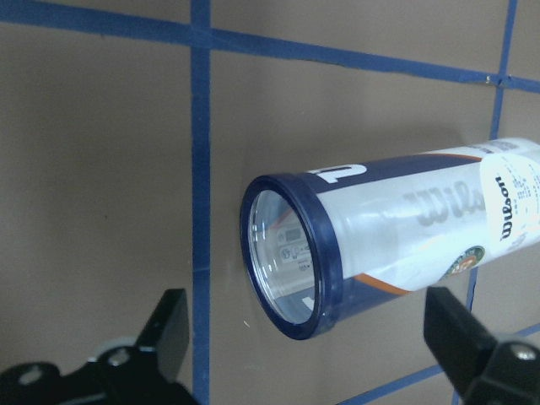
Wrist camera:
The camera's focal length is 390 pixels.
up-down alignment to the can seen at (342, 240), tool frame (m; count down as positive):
-0.022
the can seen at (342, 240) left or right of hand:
right
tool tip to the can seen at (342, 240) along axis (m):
0.006
